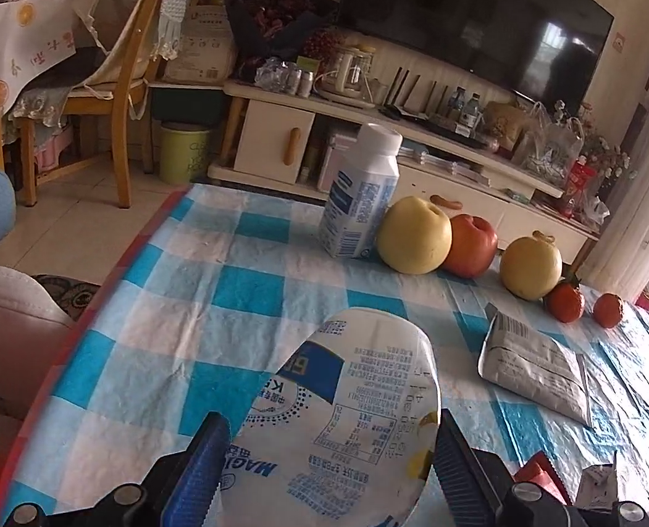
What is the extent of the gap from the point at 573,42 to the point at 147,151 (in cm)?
201.6

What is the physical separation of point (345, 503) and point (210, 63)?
1.55 metres

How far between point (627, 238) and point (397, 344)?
2.00 m

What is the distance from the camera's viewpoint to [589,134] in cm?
155.3

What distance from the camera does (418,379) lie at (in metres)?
0.11

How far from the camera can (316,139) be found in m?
1.40

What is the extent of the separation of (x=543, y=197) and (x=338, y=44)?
113.6 centimetres

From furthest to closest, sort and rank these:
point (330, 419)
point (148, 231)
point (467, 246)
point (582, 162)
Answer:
1. point (582, 162)
2. point (467, 246)
3. point (148, 231)
4. point (330, 419)

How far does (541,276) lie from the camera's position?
1.346 ft

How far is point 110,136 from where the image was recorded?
5.124ft

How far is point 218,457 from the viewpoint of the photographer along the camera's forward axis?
0.10 m

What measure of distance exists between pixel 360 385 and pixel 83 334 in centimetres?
20.2

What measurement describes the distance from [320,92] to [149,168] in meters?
0.79

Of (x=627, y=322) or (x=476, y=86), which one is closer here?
(x=627, y=322)

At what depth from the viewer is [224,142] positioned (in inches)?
54.32

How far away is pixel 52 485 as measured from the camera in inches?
5.12

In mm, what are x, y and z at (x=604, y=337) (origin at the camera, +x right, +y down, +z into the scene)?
(401, 90, 428)

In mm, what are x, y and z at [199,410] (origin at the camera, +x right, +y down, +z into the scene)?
(-74, 84, 202)

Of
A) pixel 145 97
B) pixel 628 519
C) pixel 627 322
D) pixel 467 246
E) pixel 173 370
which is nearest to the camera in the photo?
pixel 628 519

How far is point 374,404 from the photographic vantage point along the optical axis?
0.344 ft

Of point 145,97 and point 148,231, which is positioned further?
point 145,97

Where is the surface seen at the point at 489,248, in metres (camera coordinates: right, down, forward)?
(0.187, -0.022, 0.407)

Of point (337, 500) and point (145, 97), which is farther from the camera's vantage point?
point (145, 97)
